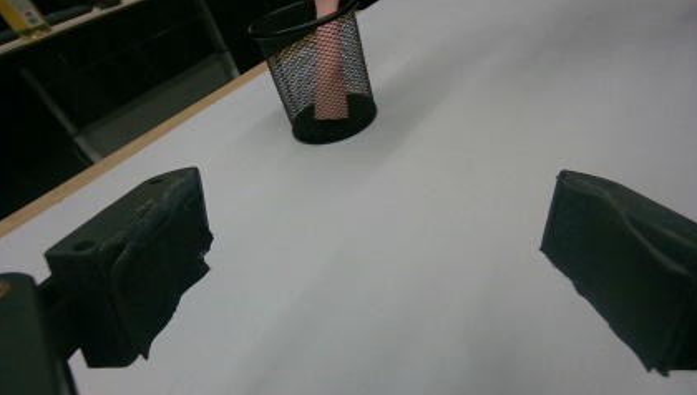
deeper object, the pink handle at x=331, y=77 vs the surface at x=128, y=22:
The surface at x=128, y=22.
the surface at x=462, y=160 vs the surface at x=463, y=307 nearer:
The surface at x=463, y=307.
depth reading for the surface at x=661, y=341:
6.1 cm.
Euclidean the pink handle at x=331, y=77–the surface at x=497, y=58:
18.9 cm.
